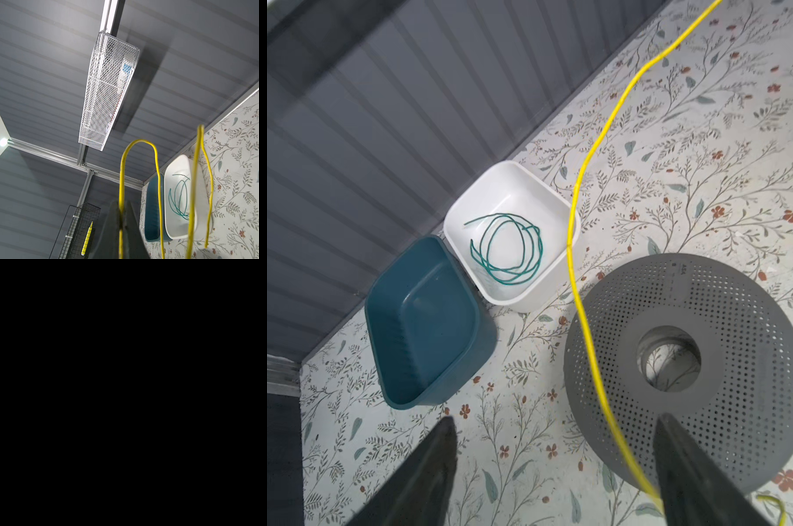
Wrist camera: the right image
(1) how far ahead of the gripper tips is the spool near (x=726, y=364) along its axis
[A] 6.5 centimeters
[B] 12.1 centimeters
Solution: B
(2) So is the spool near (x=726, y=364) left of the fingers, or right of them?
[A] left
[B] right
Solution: B
